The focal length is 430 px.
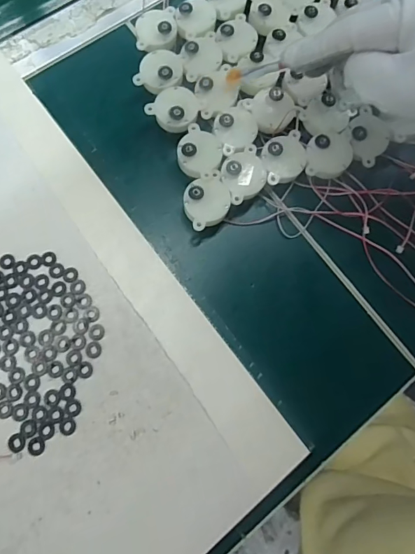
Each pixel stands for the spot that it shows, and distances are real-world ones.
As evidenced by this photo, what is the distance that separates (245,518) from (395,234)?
214mm

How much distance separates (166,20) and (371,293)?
25.6cm

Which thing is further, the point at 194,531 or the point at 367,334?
the point at 367,334

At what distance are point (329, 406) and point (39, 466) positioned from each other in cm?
18.9

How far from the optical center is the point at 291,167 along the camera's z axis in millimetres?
303

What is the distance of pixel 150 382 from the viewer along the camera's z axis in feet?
0.976

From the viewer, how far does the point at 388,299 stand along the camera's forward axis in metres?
0.322

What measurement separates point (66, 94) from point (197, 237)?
15.6 cm

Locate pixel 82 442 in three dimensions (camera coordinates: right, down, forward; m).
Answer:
(-0.080, 0.099, 0.289)

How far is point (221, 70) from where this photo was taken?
1.010 ft

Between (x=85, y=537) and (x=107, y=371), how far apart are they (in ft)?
0.304

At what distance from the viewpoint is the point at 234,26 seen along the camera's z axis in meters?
0.314

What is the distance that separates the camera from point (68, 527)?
0.923 feet

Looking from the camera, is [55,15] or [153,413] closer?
[153,413]

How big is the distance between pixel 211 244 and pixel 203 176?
50 mm

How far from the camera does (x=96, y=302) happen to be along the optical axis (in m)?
0.301

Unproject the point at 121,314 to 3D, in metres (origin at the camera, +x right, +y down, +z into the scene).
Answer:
(-0.060, 0.022, 0.302)

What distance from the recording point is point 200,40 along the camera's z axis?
31.0cm

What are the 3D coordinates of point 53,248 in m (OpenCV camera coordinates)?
(-0.110, -0.023, 0.303)

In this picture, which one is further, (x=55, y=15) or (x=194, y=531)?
(x=55, y=15)

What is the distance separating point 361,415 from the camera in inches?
12.28
